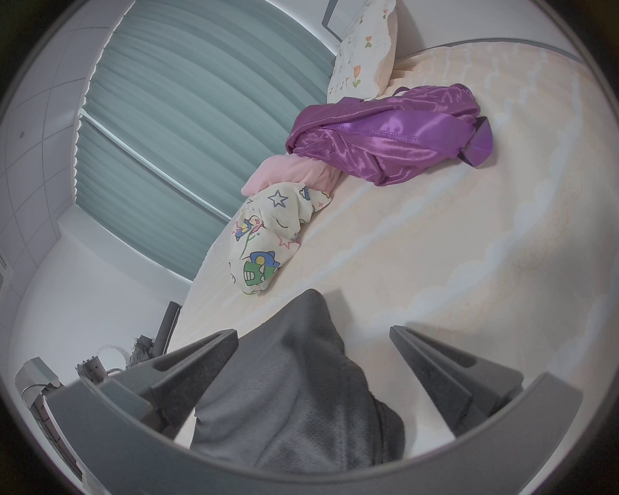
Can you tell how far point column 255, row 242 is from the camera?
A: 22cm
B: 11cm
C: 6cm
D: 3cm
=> A
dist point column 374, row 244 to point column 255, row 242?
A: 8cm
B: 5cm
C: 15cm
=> C
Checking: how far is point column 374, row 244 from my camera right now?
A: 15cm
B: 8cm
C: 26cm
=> A
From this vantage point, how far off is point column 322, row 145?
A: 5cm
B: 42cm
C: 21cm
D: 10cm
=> C
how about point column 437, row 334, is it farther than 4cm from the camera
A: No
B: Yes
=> B
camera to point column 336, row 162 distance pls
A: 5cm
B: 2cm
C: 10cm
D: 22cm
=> D
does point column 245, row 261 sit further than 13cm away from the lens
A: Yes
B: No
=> A
